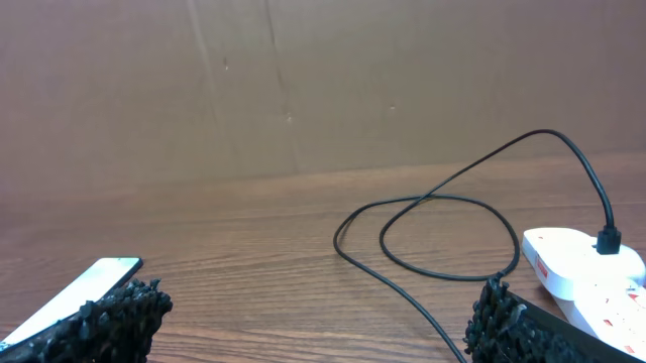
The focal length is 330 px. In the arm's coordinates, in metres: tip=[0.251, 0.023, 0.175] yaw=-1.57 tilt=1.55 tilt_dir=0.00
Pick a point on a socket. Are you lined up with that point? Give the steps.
Socket: pixel (584, 264)
Where the gripper would land if it went straight down: below the picture
Offset right in the picture ≈ 0.198 m
Offset up in the picture ≈ 0.139 m
Picture right, in the arm's axes = (cos(yaw), sin(yaw)) = (cos(-1.57), sin(-1.57)) = (0.001, -1.000)
Picture up, in the arm's axes = (-sin(yaw), cos(yaw)) = (1.000, 0.001)
Move = offset right × picture right + offset up × picture up = 0.198 × (0.001, -1.000) + 0.139 × (1.000, 0.001) = (0.139, -0.198) m
Target = tip + move = (0.251, 0.023) + (0.139, -0.198) = (0.390, -0.175) m
Distance to move = √(0.139² + (-0.198)²) = 0.242 m
Lined up (within 0.02 m)? 0.242 ≥ 0.02, so no
